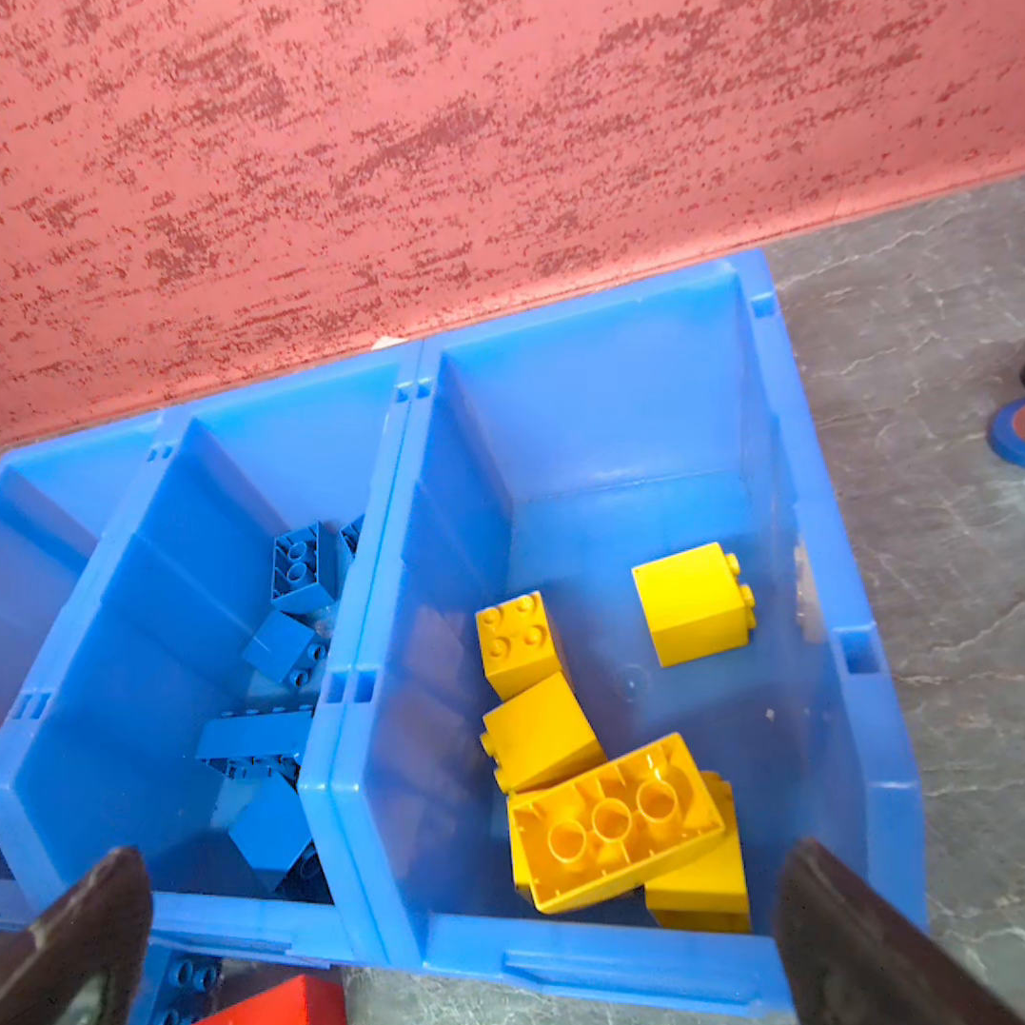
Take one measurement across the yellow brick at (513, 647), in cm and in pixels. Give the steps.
Actual size ≈ 3.2 cm
Opposite edges: (482, 658), (552, 635)
Size in pixels = √((552 - 482)² + (658 - 635)²) = 74 px
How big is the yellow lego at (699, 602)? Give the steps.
Actual size ≈ 4.4 cm
Opposite edges: (645, 619), (749, 588)
Size in pixels = √((749 - 645)² + (619 - 588)²) = 109 px
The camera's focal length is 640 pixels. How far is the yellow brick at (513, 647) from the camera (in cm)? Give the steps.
Distance from the camera = focal length · actual size / size in pixels = 640 · 3.2 / 74 = 27.7 cm
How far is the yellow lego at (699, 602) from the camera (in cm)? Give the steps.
Distance from the camera = focal length · actual size / size in pixels = 640 · 4.4 / 109 = 25.8 cm
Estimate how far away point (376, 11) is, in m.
0.390
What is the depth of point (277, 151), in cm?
46.2
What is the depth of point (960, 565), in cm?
27.2
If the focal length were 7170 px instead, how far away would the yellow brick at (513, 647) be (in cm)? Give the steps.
Distance from the camera = focal length · actual size / size in pixels = 7170 · 3.2 / 74 = 310.1 cm
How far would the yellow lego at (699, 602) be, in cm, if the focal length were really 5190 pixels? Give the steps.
Distance from the camera = focal length · actual size / size in pixels = 5190 · 4.4 / 109 = 209.5 cm
